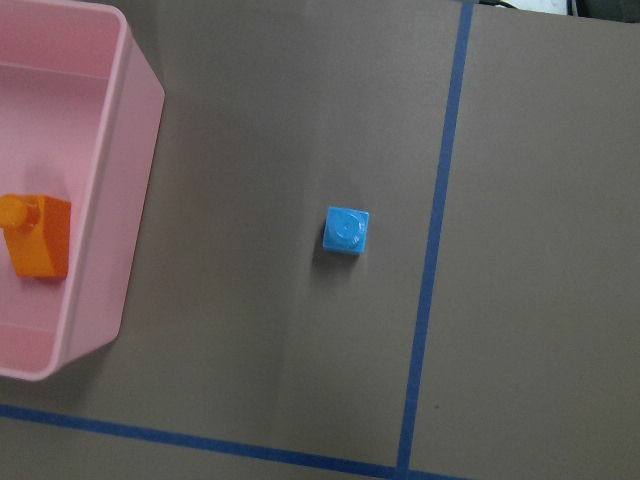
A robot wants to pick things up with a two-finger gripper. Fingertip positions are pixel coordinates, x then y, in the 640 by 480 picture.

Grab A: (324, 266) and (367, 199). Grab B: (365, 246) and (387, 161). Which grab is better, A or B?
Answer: A

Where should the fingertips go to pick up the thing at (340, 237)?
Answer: [[311, 226], [379, 236]]

